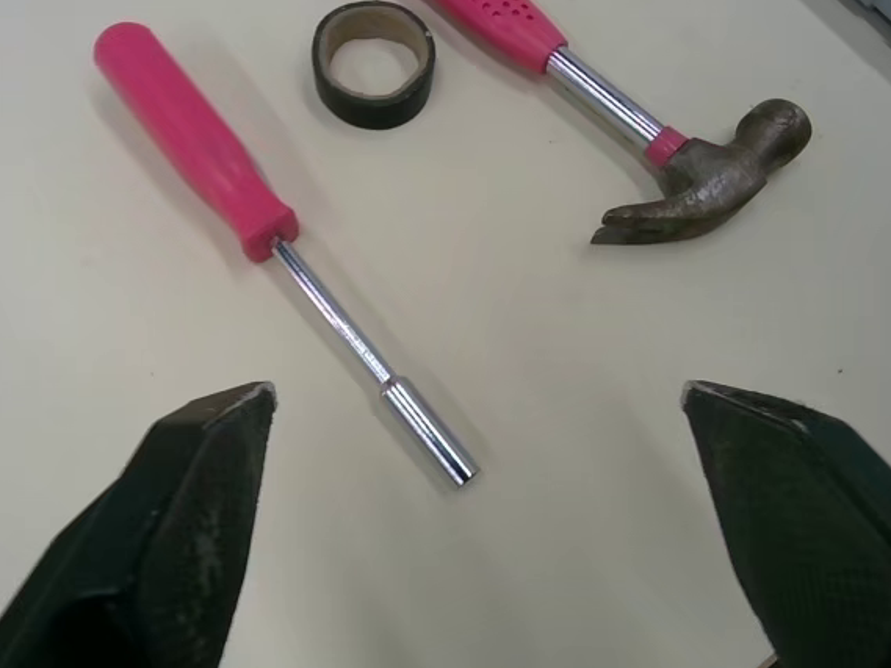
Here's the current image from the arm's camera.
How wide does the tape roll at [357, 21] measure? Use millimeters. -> I'd say 38 millimeters.
